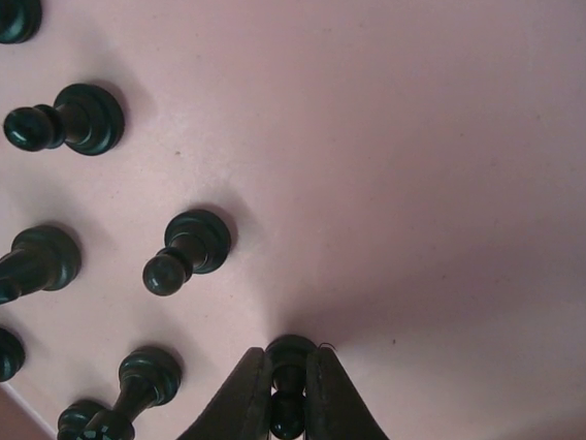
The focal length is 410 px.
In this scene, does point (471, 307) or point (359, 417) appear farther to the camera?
point (471, 307)

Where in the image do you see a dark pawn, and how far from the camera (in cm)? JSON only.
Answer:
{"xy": [291, 345], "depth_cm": 10.0}

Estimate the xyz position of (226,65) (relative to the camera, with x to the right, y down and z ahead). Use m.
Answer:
(-0.014, -0.032, 0.084)

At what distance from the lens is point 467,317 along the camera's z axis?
0.092 metres

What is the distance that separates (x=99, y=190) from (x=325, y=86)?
60mm

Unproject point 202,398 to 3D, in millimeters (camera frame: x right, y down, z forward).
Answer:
(-26, 51, 115)

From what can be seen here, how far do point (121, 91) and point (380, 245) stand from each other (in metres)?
0.067

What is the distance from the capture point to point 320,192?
8.9cm

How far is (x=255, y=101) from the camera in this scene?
85 millimetres

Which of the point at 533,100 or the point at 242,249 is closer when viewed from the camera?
the point at 533,100

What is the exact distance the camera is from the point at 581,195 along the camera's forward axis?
79mm

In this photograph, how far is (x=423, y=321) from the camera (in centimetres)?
9.4

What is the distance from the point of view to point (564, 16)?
7.1 centimetres

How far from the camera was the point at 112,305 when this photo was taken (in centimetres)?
11.0

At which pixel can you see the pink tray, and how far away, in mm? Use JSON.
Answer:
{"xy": [422, 134], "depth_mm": 81}

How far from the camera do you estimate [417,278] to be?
91 millimetres

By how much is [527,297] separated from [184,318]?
83 mm

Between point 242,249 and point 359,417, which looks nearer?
point 359,417

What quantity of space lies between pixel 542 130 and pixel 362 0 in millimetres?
42
